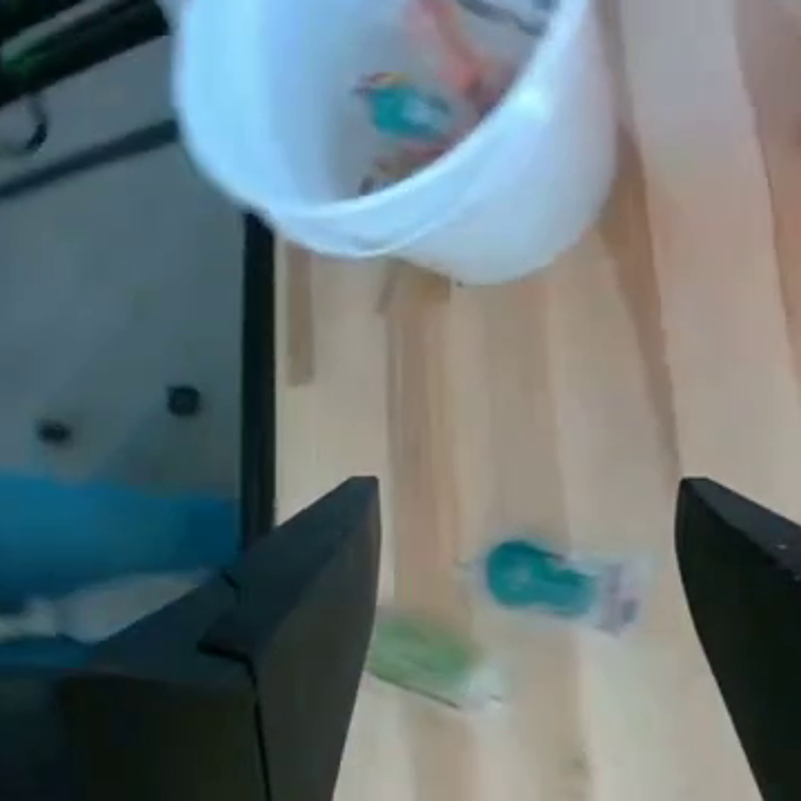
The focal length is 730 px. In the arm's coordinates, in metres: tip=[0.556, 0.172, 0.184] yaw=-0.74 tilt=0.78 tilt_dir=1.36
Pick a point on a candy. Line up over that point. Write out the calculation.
Candy: pixel (555, 584)
Spot straight below the gripper: (725, 575)
Error right in the image: about -0.061 m
Error up in the image: about -0.001 m
Image right, in the arm's axes = (cos(yaw), sin(yaw)) = (cos(-0.74), sin(-0.74)) = (0.738, -0.674)
Image up, in the arm's axes = (-sin(yaw), cos(yaw)) = (0.674, 0.738)
Move = error right * image right + error up * image up = -0.061 * (0.738, -0.674) + (-0.001) * (0.674, 0.738) = (-0.046, 0.040) m
Goal = tip + move = (0.556, 0.172) + (-0.046, 0.040) = (0.510, 0.212) m
Distance to move = sqrt((-0.046)^2 + 0.040^2) = 0.061 m
Lined up to begin with (within 0.02 m)? 0.061 >= 0.02, so no
